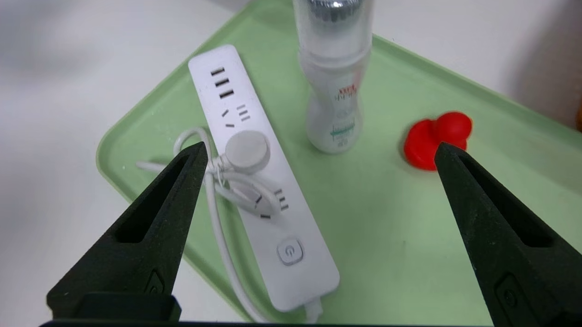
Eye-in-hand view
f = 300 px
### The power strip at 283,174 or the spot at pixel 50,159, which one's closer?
the power strip at 283,174

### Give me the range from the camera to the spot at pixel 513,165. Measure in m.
0.238 m

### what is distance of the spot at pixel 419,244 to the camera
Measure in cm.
22.2 cm

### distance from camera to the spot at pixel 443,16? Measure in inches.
12.3 in

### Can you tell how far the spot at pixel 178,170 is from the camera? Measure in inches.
4.0 in

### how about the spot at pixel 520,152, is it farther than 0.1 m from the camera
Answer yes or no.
yes

